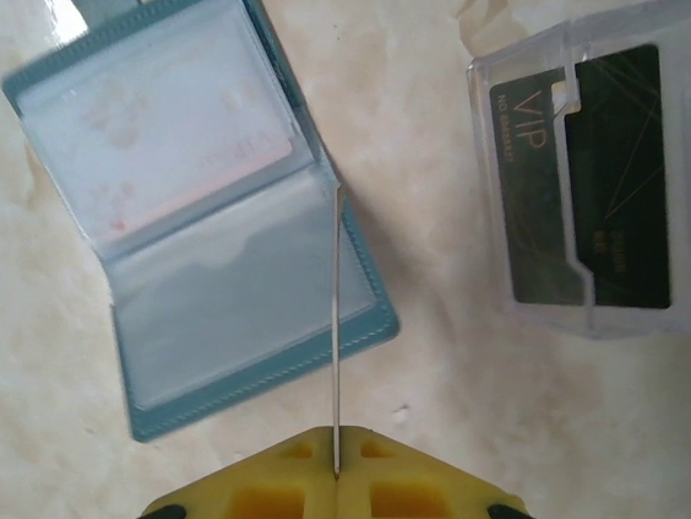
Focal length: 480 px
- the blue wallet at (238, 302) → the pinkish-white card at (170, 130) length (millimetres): 70
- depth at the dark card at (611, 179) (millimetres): 164
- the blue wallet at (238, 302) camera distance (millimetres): 176
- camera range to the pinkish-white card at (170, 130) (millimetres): 181
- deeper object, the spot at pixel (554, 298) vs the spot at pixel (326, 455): spot at pixel (554, 298)
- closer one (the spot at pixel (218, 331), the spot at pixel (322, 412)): spot at pixel (218, 331)
